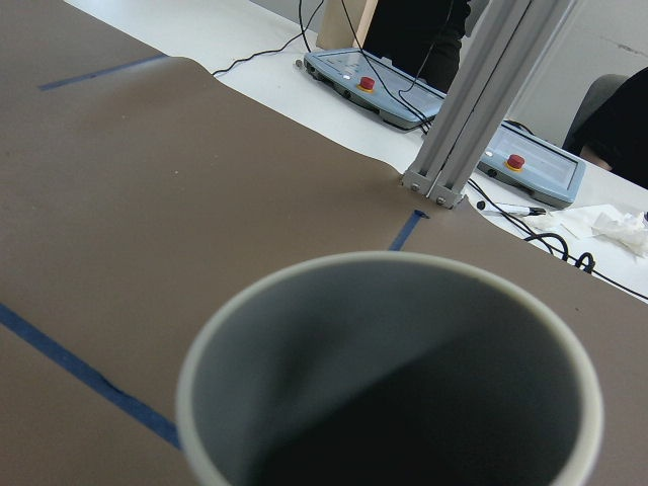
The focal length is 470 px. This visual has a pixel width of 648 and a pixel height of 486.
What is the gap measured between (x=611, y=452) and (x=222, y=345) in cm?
36.2

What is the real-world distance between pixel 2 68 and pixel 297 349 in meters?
0.545

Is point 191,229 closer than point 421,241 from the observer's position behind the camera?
Yes

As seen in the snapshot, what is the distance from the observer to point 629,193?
3.356ft

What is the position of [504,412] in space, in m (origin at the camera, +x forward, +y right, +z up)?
(0.126, 0.048, -0.046)

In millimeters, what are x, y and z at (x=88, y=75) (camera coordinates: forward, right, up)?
(544, -276, 193)

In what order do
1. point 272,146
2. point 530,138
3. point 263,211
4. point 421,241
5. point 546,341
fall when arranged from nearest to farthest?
1. point 546,341
2. point 263,211
3. point 421,241
4. point 272,146
5. point 530,138

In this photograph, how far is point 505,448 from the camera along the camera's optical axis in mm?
126

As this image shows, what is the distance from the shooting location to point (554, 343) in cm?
10.8

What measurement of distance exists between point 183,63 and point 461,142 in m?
0.391

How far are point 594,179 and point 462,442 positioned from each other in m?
1.062

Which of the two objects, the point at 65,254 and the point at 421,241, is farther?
the point at 421,241

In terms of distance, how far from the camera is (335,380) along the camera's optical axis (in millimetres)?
148

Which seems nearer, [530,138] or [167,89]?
[167,89]

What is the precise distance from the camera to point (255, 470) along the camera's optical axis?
0.429ft

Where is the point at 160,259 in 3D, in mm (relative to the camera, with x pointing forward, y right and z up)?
(365, -129, -14)

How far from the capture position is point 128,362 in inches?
11.53

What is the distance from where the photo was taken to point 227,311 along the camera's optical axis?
4.52 inches

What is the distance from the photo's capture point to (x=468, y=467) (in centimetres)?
14.2

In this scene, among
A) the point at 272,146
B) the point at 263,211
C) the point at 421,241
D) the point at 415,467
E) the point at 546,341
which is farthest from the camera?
the point at 272,146

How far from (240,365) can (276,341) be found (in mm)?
14

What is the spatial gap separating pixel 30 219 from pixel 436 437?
343 mm

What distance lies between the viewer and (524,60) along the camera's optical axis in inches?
16.93
